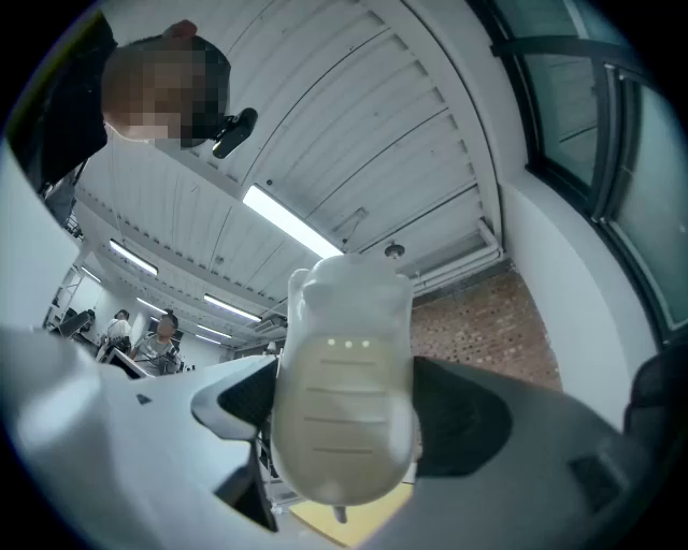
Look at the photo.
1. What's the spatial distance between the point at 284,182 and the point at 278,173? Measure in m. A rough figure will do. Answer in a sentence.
A string stretched from the point at 284,182 to the point at 278,173 would measure 0.1 m.
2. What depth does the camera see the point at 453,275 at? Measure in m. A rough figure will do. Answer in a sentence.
The z-distance from the camera to the point at 453,275 is 1.7 m.
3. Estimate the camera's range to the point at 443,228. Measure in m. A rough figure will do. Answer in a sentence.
The picture puts the point at 443,228 at a depth of 1.7 m.
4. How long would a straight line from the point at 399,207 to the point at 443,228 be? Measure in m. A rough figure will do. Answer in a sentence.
The point at 399,207 and the point at 443,228 sit about 0.6 m from each other.
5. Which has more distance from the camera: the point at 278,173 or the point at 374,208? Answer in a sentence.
Given the point at 374,208 and the point at 278,173, the farther one from the lens is the point at 374,208.
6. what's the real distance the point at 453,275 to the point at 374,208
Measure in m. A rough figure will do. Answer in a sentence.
The segment joining the point at 453,275 and the point at 374,208 has a length of 1.2 m.
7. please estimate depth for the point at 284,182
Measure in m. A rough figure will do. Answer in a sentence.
The z-distance from the camera to the point at 284,182 is 1.3 m.
